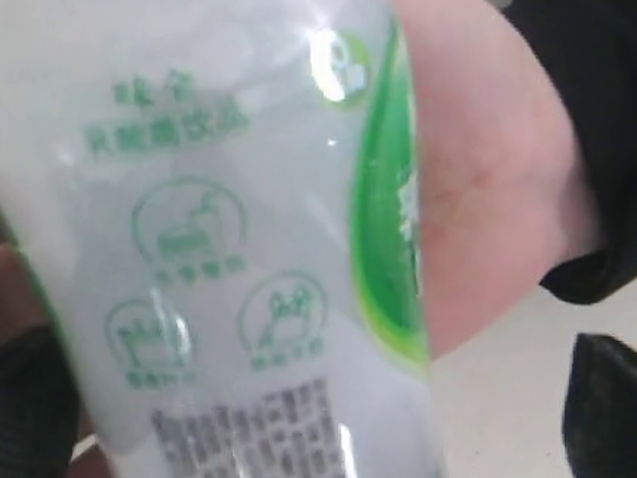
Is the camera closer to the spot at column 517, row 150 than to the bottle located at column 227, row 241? Nope
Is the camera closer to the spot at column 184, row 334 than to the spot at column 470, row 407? Yep
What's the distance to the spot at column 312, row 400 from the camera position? 3.6 inches
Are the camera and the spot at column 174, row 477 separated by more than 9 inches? Nope
